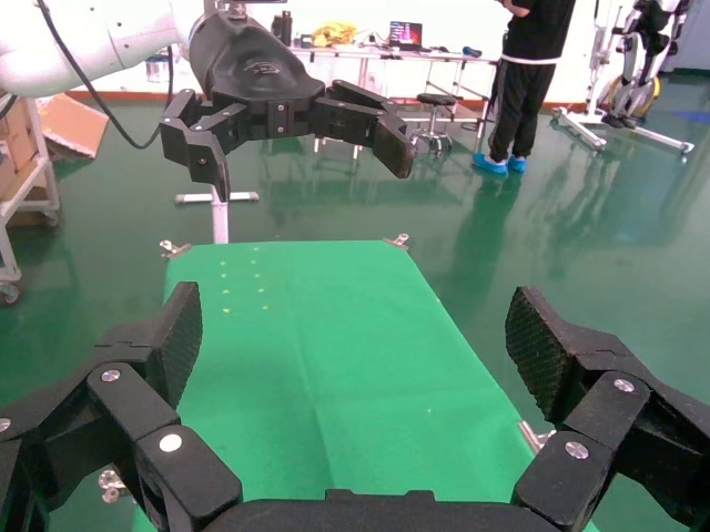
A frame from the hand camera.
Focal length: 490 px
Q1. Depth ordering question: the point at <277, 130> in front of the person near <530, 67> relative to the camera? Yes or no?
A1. Yes.

